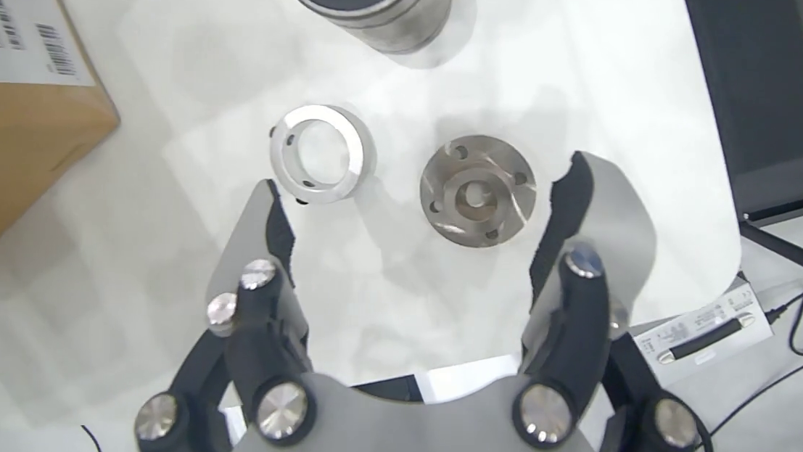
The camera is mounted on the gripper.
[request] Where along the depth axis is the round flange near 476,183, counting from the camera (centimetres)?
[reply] Roughly 17.4 centimetres.
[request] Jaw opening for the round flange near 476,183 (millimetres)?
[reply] It measures about 58 millimetres.
